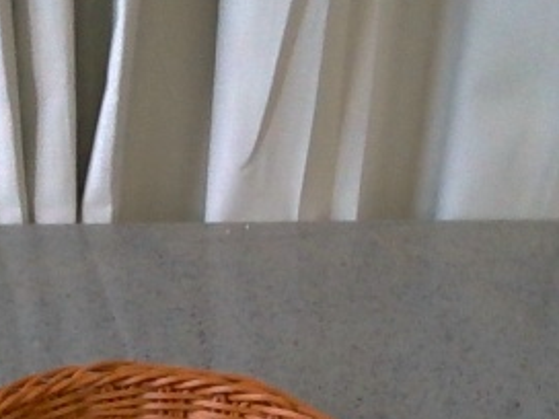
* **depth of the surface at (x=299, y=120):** 0.62m.
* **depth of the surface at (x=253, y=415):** 0.37m.
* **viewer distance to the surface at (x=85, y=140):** 0.63m.
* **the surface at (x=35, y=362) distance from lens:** 0.49m.
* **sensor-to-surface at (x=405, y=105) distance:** 0.65m.
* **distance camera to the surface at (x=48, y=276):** 0.58m.
